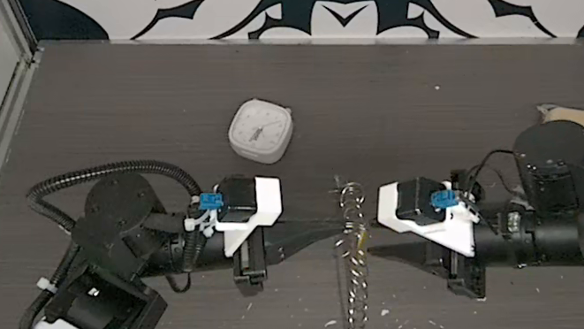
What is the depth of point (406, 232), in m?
0.53
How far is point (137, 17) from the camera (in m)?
1.23
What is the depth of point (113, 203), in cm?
54.2
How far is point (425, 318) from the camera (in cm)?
90.9
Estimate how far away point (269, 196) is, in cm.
53.5
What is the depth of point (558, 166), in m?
0.48
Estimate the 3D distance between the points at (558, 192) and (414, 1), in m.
0.76
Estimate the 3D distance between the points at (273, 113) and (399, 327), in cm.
38.1
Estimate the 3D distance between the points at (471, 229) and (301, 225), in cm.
15.0
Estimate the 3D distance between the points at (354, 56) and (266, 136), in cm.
26.9
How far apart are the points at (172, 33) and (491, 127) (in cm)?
85.4
